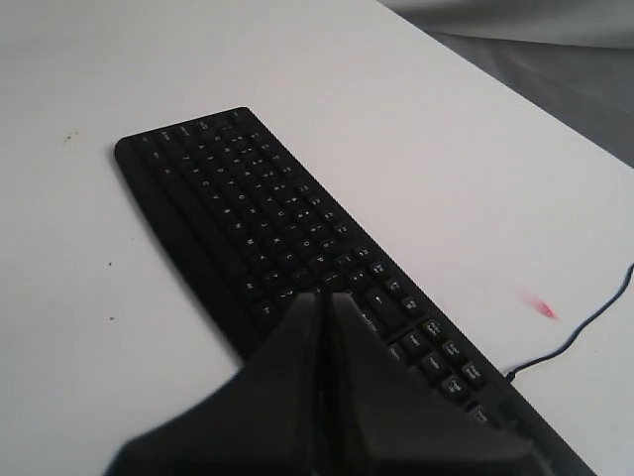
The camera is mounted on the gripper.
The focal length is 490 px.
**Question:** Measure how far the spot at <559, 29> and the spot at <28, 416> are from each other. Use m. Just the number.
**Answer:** 1.137

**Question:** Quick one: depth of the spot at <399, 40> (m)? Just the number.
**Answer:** 0.717

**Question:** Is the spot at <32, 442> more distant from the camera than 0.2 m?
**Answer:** yes

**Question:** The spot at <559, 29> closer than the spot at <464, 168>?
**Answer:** no

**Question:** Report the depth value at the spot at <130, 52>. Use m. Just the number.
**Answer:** 0.579

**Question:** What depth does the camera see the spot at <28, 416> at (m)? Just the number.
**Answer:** 0.290

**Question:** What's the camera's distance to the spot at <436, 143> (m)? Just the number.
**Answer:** 0.553

